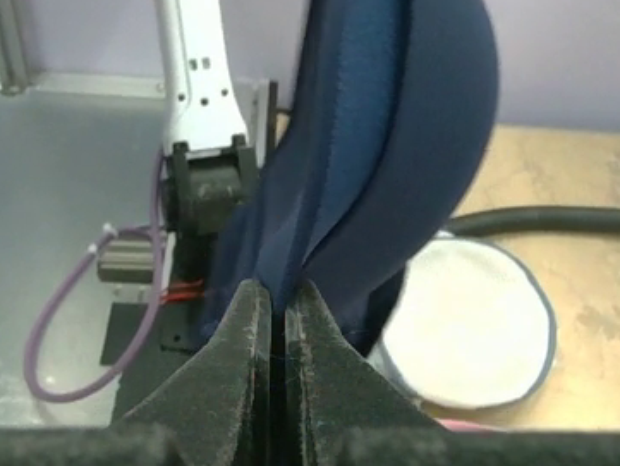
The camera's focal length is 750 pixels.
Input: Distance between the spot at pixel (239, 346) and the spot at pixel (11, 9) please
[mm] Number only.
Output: 799
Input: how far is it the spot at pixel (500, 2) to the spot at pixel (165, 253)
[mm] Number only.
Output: 458
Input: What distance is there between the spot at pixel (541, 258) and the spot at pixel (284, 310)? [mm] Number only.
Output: 658
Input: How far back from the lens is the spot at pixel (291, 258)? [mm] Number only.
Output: 135
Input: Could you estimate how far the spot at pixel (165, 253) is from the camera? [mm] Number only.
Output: 665
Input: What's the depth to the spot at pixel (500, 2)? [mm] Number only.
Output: 816
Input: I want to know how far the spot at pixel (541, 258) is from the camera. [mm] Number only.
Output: 742
